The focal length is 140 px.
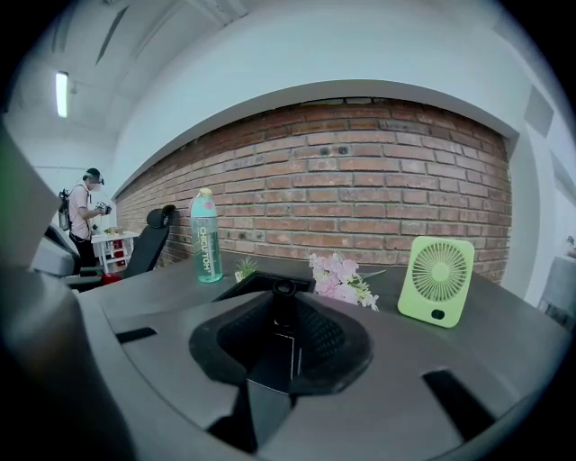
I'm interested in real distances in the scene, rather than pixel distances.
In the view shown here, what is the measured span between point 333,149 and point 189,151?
2.982 feet

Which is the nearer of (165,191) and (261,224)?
(261,224)

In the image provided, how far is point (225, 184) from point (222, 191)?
41 mm

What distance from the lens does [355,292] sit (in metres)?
0.22

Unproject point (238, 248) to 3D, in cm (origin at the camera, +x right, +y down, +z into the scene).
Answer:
(-24.7, 11.1, 66.3)

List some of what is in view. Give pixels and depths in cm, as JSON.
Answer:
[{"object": "black marker", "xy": [284, 290], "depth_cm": 10.3}]

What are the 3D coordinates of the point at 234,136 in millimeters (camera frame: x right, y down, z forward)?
(-275, -478, 614)

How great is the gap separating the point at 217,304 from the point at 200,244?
1.067ft

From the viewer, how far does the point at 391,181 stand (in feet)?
1.38

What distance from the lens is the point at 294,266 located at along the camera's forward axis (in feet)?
1.63

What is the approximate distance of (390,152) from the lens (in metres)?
0.41

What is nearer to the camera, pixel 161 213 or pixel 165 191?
pixel 161 213

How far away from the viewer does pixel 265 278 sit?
0.18 m

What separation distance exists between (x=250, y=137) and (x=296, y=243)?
55.3 cm

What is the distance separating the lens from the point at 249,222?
627mm

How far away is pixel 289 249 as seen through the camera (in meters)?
0.57

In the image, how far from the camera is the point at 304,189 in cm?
53.0

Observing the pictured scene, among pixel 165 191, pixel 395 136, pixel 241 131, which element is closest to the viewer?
pixel 395 136
